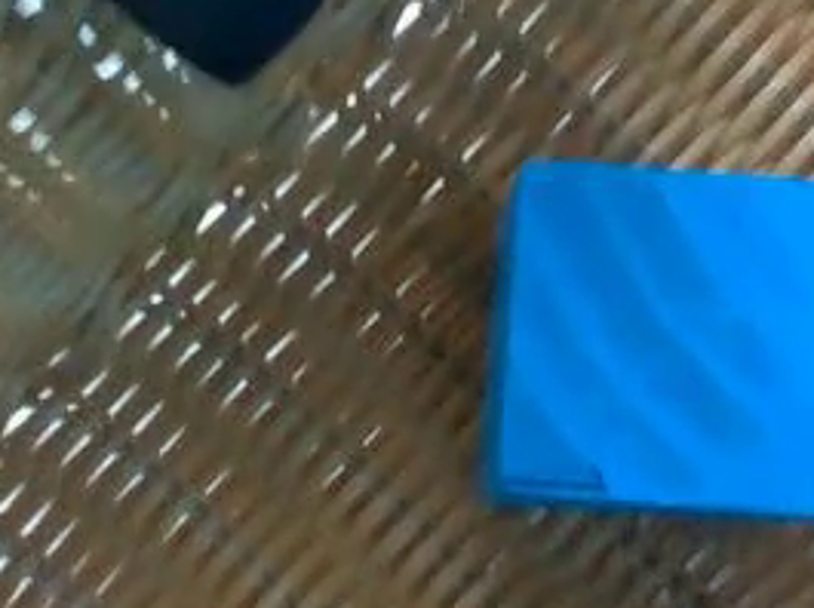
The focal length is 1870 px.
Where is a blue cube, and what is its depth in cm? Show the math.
Pixel: (668, 302)
Opposite edges: (658, 512), (680, 172)
Apparent size = sqrt((680 - 658)^2 + (512 - 172)^2) = 341 px
True size ≈ 5.6 cm
Depth = focal length * true size / apparent size = 1870 * 5.6 / 341 = 30.7 cm
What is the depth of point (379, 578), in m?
0.368
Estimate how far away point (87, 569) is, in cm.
36.5
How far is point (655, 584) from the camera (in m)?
0.371
